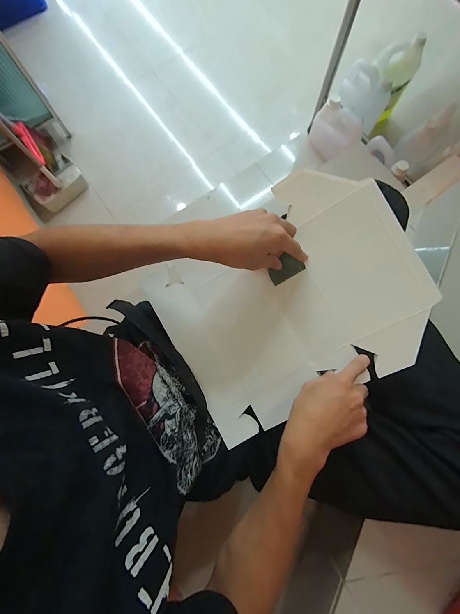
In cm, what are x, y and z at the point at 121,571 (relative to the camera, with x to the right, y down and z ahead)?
(-9.0, 21.9, 22.0)

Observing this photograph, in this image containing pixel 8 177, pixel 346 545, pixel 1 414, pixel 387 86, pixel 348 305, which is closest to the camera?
pixel 1 414

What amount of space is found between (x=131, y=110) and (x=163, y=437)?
1.679 metres

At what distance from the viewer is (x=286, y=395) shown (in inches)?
15.31

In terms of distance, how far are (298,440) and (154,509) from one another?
0.169 metres

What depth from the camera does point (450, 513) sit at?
306mm

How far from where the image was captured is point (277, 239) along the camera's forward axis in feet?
0.976

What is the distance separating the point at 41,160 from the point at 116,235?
1141 mm

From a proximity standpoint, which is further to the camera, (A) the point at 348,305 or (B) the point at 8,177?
(B) the point at 8,177

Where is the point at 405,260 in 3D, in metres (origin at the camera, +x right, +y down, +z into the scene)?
(0.226, -0.060, 0.341)

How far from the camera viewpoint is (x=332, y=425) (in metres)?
0.294

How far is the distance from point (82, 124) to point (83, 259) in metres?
1.407

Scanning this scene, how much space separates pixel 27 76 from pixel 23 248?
4.084 feet

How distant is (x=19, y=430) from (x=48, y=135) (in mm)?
1495

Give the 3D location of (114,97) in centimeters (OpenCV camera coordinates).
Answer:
(-61.3, -111.0, 140.9)

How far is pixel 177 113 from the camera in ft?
5.084

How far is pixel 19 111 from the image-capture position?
1.097 metres

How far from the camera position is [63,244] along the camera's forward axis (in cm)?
31.7

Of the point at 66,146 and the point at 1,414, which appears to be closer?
the point at 1,414

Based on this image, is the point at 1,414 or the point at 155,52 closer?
the point at 1,414

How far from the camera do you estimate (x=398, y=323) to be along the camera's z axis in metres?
0.350

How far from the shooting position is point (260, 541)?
28.9 centimetres

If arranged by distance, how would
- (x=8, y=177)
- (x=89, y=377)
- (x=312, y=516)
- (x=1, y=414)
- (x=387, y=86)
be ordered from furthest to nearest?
1. (x=8, y=177)
2. (x=387, y=86)
3. (x=312, y=516)
4. (x=89, y=377)
5. (x=1, y=414)
